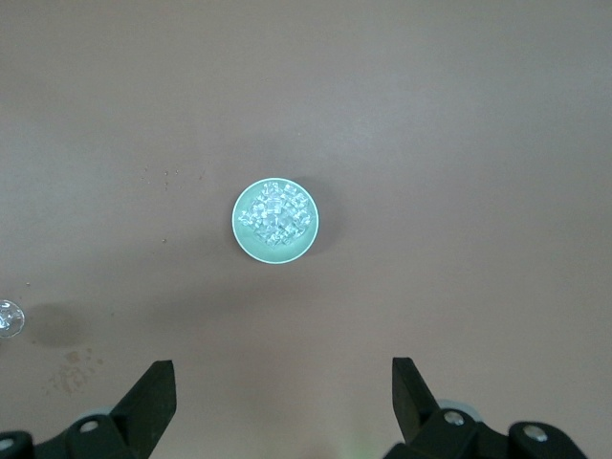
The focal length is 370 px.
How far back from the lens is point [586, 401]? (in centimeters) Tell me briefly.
Roughly 67.9 cm.

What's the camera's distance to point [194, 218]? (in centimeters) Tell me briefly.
It's about 62.4 cm away.

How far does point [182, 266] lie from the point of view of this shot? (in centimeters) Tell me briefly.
The camera is 63.7 cm from point [182, 266].

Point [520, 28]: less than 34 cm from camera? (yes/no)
No.

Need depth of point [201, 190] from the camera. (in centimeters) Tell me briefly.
61.7 cm, roughly.

